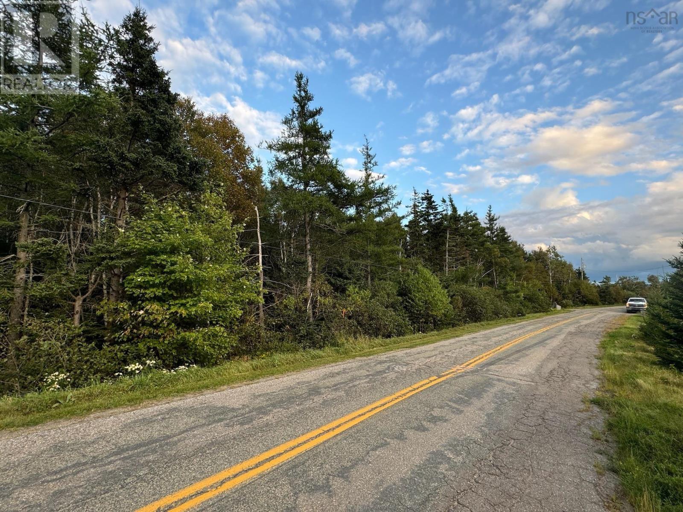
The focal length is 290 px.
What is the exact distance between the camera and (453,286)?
2491cm

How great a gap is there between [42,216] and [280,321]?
837 centimetres

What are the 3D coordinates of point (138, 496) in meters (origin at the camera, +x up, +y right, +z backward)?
(-2.14, -1.80, -2.54)

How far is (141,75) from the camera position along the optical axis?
34.2 ft

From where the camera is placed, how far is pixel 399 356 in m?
9.38

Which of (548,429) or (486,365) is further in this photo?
(486,365)

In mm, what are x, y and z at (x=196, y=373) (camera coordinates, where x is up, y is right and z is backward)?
(-2761, -3400, -6688)

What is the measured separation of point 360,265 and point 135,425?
729 inches

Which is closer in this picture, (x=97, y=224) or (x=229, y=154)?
(x=97, y=224)

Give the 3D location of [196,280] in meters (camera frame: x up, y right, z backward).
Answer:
(-0.72, -4.24, -8.36)

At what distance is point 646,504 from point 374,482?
265 cm

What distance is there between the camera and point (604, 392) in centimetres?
636

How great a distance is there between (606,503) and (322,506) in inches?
113

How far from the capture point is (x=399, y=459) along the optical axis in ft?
11.1

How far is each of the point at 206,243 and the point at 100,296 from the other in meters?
6.20

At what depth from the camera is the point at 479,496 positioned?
9.37 feet

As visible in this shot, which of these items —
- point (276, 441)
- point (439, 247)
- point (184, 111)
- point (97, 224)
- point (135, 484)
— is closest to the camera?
point (135, 484)

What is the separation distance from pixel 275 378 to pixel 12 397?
454 cm

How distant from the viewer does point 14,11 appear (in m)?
7.95

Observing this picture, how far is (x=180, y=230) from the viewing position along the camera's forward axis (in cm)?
841

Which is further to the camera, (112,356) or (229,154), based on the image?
(229,154)

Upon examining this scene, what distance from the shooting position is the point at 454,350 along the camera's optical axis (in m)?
10.6

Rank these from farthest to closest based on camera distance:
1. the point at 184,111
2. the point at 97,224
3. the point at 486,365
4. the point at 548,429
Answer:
1. the point at 184,111
2. the point at 97,224
3. the point at 486,365
4. the point at 548,429
